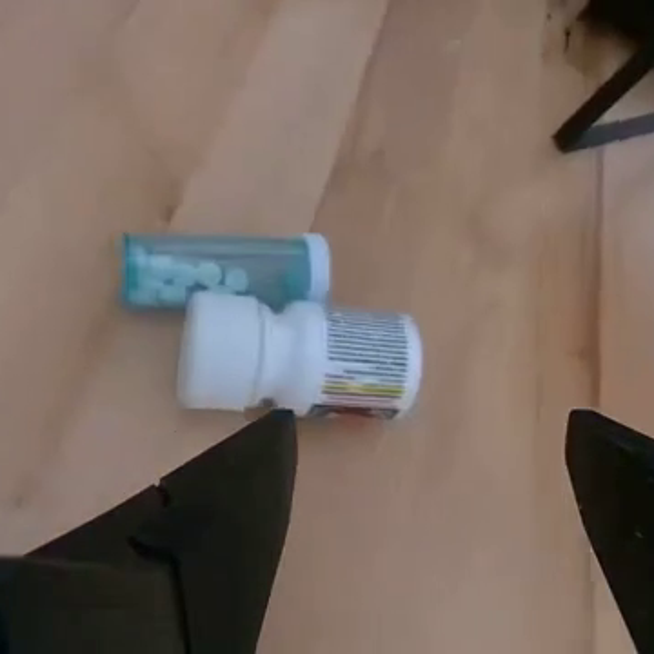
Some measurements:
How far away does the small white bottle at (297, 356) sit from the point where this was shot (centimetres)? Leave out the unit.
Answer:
16.8
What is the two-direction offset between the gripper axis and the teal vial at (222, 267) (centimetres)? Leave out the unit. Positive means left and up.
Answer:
[+6.1, +0.8]
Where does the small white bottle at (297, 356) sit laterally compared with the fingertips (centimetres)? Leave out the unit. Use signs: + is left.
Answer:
+3.5
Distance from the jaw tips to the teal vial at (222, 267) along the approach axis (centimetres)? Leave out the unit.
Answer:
8.5
